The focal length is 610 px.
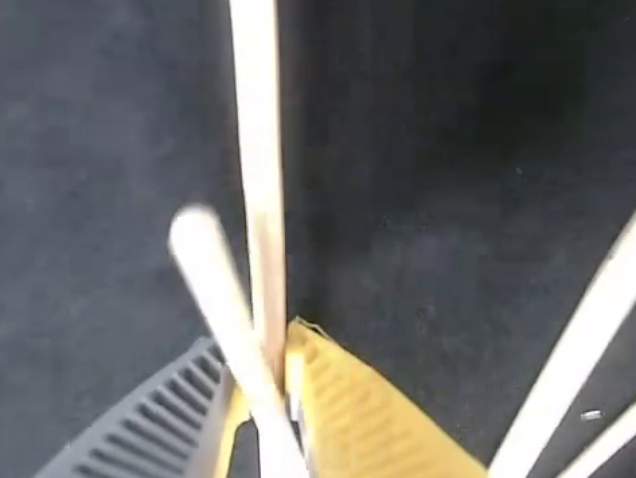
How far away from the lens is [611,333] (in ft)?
0.536

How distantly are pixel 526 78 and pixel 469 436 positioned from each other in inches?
4.17

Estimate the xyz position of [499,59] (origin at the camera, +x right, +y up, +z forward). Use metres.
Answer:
(0.034, 0.034, 0.119)

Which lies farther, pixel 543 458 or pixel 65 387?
pixel 543 458

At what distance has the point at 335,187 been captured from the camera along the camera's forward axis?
13.0 cm

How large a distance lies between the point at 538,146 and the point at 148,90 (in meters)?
0.080

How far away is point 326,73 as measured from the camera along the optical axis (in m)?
0.115

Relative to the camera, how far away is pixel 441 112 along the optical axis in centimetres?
12.3

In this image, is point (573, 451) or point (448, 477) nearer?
point (448, 477)

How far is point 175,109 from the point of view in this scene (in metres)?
0.115

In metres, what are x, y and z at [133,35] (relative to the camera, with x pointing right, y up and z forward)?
(-0.032, 0.036, 0.107)

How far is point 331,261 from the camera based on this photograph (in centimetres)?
14.0

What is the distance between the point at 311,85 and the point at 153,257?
0.167ft

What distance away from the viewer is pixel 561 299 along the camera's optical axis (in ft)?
0.510

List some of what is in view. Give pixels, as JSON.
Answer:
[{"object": "wooden chopstick", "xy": [210, 284]}]

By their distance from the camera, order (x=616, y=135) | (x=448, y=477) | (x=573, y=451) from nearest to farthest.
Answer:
(x=448, y=477) → (x=616, y=135) → (x=573, y=451)

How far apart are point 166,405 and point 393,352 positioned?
0.073 m

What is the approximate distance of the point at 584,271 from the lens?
15.1 cm
